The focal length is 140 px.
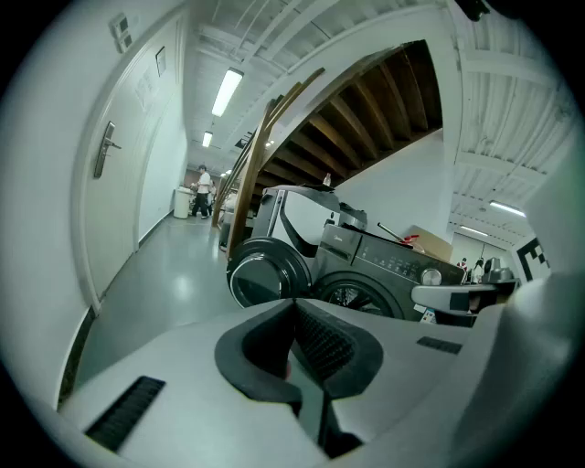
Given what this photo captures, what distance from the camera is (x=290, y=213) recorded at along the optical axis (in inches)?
41.10

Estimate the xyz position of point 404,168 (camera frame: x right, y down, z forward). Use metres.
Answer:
(1.600, -0.908, 1.566)

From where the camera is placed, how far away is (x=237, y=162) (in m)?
2.519

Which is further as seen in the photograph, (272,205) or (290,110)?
(290,110)

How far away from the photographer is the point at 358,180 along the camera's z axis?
2077 mm

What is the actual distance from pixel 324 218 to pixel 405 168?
5.443 ft

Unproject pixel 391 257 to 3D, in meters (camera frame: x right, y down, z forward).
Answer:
(0.360, 0.093, 0.439)

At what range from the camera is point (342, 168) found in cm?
207.9

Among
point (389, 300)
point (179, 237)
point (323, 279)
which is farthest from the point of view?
point (179, 237)

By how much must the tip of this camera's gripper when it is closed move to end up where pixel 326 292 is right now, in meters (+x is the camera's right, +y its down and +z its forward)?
(0.159, 0.250, 0.531)

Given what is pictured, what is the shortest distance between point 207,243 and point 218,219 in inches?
58.22

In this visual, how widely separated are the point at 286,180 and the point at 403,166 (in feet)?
5.873

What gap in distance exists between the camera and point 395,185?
1.668 metres

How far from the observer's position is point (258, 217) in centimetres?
132.9

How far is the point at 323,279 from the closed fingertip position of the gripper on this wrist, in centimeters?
59.6

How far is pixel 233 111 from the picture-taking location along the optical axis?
2.285 m

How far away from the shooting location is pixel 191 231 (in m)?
2.747

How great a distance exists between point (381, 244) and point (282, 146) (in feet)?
4.984

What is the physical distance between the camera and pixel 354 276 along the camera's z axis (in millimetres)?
536

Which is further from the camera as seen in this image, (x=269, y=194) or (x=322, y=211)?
(x=269, y=194)

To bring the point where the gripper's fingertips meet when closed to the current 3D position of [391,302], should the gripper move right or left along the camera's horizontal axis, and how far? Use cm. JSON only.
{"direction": "right", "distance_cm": 34.7}

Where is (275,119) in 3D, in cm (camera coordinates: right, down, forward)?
(-22.8, -148.6, 152.1)

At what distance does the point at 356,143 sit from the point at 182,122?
131.87 inches

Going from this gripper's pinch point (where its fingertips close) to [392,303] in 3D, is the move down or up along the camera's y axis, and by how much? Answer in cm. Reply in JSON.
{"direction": "down", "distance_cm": 20.3}

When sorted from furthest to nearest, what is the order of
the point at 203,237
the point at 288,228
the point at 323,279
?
the point at 203,237 → the point at 288,228 → the point at 323,279

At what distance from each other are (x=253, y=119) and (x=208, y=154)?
113.18 inches
